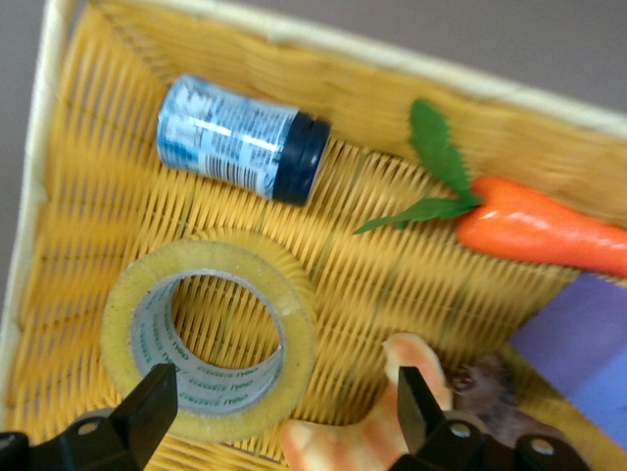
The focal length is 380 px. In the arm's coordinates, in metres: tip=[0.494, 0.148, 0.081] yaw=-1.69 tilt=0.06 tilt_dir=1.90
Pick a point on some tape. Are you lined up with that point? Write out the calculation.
Tape: pixel (299, 334)
Spot straight below the gripper: (297, 345)
Offset right in the picture ≈ 0.001 m
Offset up in the picture ≈ 0.006 m
Picture right, in the arm's axes = (cos(yaw), sin(yaw)) = (cos(-1.69), sin(-1.69)) = (-0.119, -0.993)
Picture up, in the arm's axes = (-sin(yaw), cos(yaw)) = (0.993, -0.119)
Move = offset right × picture right + offset up × picture up = 0.001 × (-0.119, -0.993) + 0.006 × (0.993, -0.119) = (0.006, -0.002) m
Target = tip + move = (0.494, 0.148) + (0.006, -0.002) = (0.500, 0.146) m
Length of the move = √(0.006² + (-0.002)²) = 0.006 m
Lined up (within 0.02 m)? 0.006 < 0.02, so yes
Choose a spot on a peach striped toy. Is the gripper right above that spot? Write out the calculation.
Peach striped toy: pixel (367, 437)
Spot straight below the gripper: (297, 345)
Offset right in the picture ≈ 0.038 m
Offset up in the picture ≈ -0.068 m
Picture right, in the arm's axes = (cos(yaw), sin(yaw)) = (cos(-1.69), sin(-1.69)) = (-0.119, -0.993)
Picture up, in the arm's axes = (-sin(yaw), cos(yaw)) = (0.993, -0.119)
Move = offset right × picture right + offset up × picture up = 0.038 × (-0.119, -0.993) + (-0.068) × (0.993, -0.119) = (-0.072, -0.030) m
Target = tip + move = (0.494, 0.148) + (-0.072, -0.030) = (0.422, 0.118) m
Length of the move = √((-0.072)² + (-0.030)²) = 0.078 m
Lined up (within 0.02 m)? 0.078 ≥ 0.02, so no
